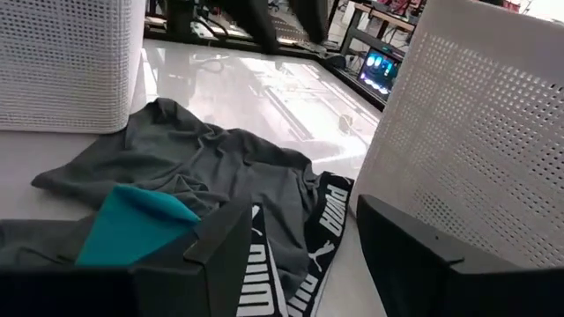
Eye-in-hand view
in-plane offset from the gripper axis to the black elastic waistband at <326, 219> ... Right: 3.5 centimeters, down: 10.0 centimeters
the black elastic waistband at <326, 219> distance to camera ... 28.3 centimeters
